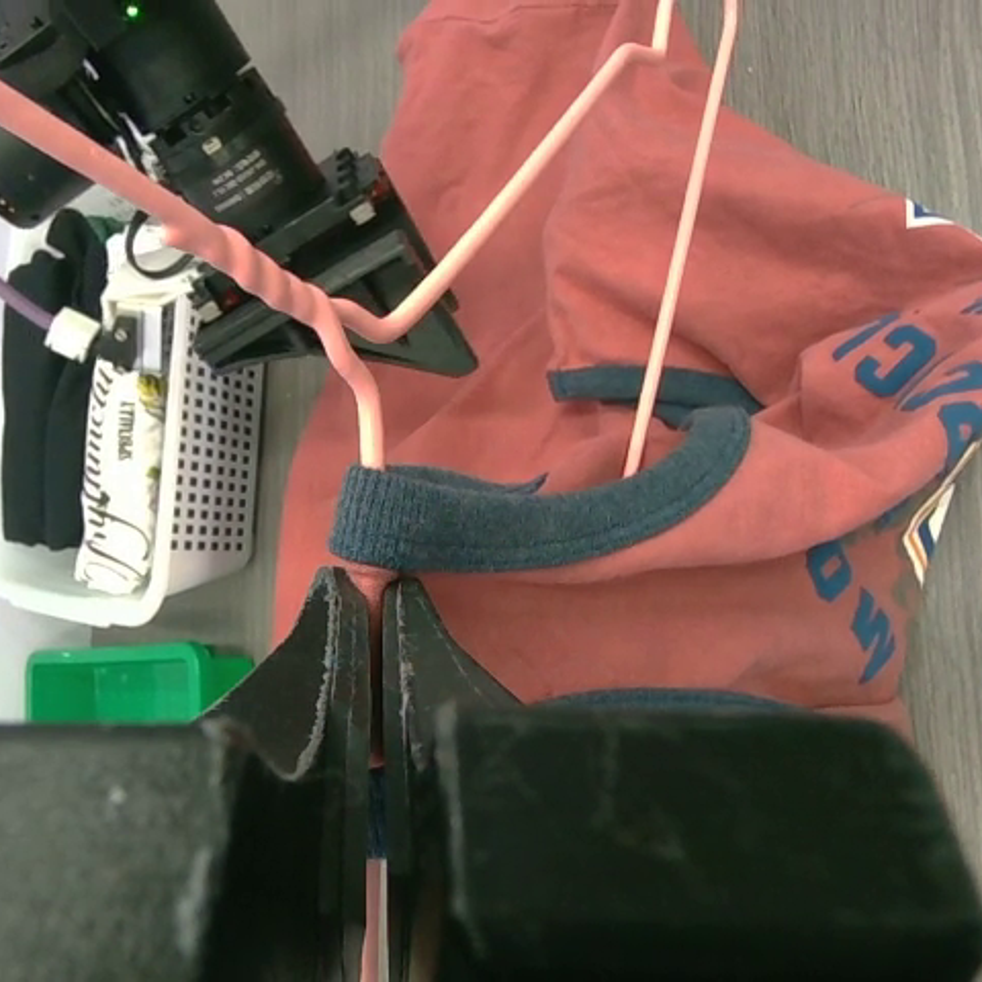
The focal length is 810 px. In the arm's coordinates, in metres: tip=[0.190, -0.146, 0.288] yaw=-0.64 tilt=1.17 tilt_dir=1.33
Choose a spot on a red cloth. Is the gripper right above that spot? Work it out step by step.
Red cloth: at (862, 311)
Going straight down, the gripper lands at: (797, 599)
Error right in the picture ≈ 0.040 m
Error up in the picture ≈ 0.116 m
Picture right, in the arm's axes = (cos(yaw), sin(yaw)) = (cos(-0.64), sin(-0.64)) = (0.802, -0.597)
Picture up, in the arm's axes = (-sin(yaw), cos(yaw)) = (0.597, 0.802)
Move = error right × picture right + error up × picture up = 0.040 × (0.802, -0.597) + 0.116 × (0.597, 0.802) = (0.101, 0.069) m
Target = tip + move = (0.190, -0.146) + (0.101, 0.069) = (0.291, -0.077) m
Distance to move = √(0.101² + 0.069²) = 0.122 m
Lined up (within 0.02 m)? 0.122 ≥ 0.02, so no
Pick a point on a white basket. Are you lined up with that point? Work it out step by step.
White basket: at (211, 434)
Going straight down, the gripper lands at: (797, 599)
Error right in the picture ≈ -0.338 m
Error up in the picture ≈ 0.110 m
Picture right, in the arm's axes = (cos(yaw), sin(yaw)) = (cos(-0.64), sin(-0.64)) = (0.802, -0.597)
Picture up, in the arm's axes = (-sin(yaw), cos(yaw)) = (0.597, 0.802)
Move = error right × picture right + error up × picture up = -0.338 × (0.802, -0.597) + 0.110 × (0.597, 0.802) = (-0.205, 0.290) m
Target = tip + move = (0.190, -0.146) + (-0.205, 0.290) = (-0.015, 0.144) m
Distance to move = √((-0.205)² + 0.290²) = 0.355 m
Lined up (within 0.02 m)? 0.355 ≥ 0.02, so no
